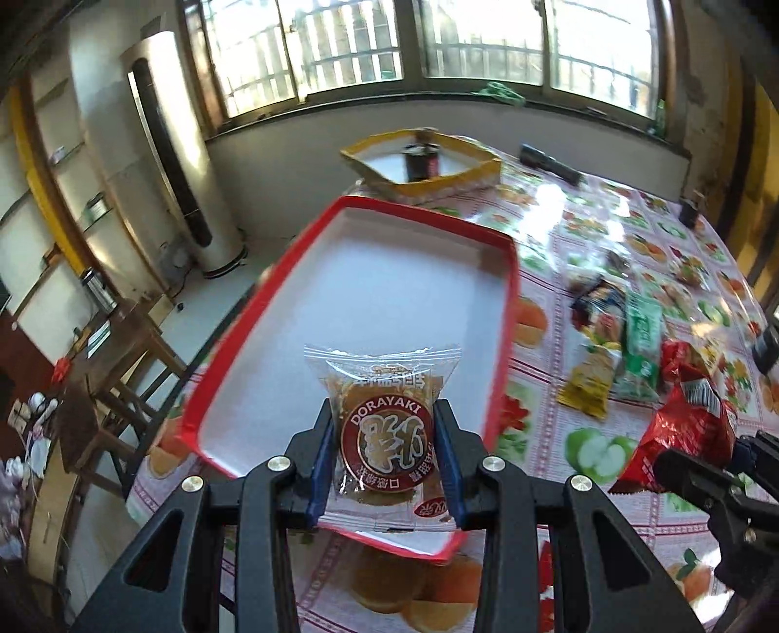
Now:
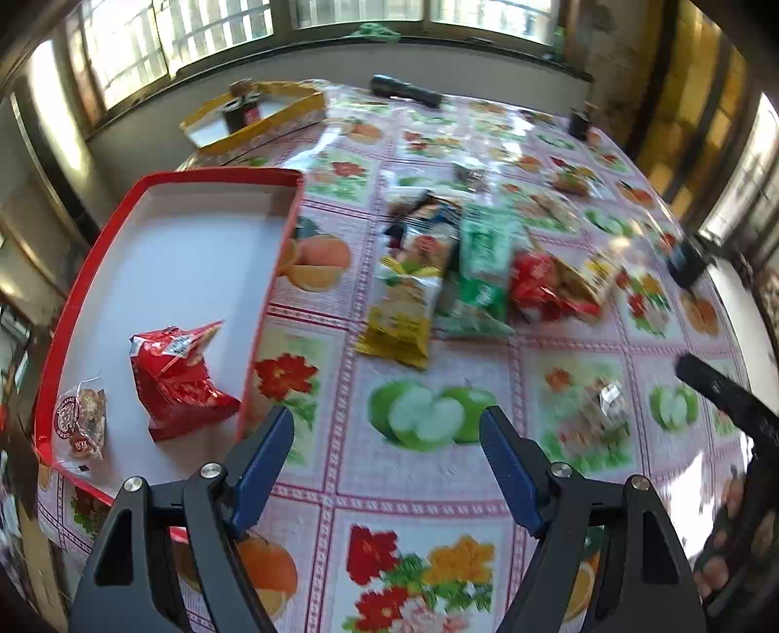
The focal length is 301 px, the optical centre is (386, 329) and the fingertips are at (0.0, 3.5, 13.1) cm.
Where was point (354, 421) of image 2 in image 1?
[553, 456]
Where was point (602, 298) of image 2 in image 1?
[712, 379]
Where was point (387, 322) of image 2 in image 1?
[585, 381]
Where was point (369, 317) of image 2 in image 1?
[570, 375]
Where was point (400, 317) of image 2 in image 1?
[595, 379]
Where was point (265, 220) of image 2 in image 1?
[477, 273]
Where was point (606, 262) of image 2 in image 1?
[713, 348]
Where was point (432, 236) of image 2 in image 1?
[611, 316]
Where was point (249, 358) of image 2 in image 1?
[488, 395]
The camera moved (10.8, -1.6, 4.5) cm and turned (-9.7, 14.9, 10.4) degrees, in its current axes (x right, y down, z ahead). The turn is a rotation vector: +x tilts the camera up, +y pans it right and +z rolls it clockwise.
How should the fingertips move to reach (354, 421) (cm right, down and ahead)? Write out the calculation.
Match in image 1: (553, 456)
Lens distortion: too large to triangulate
Depth ≈ 18.6 cm
Right of the camera ≈ -2.1 cm
Down from the camera ≈ 5.9 cm
From the fingertips = (right, down, depth) - fingertips = (-2.1, 5.9, 18.6) - (0.0, 3.5, 13.1) = (-2.1, 2.4, 5.5) cm
Between the fingers? no
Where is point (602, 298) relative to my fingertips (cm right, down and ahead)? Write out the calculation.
Match in image 1: (712, 379)
Lens distortion: too large to triangulate
Depth ≈ 21.8 cm
Right of the camera ≈ 19.4 cm
Down from the camera ≈ -2.7 cm
From the fingertips = (right, down, depth) - fingertips = (19.4, -2.7, 21.8) - (0.0, 3.5, 13.1) = (19.4, -6.2, 8.7) cm
Between the fingers? no
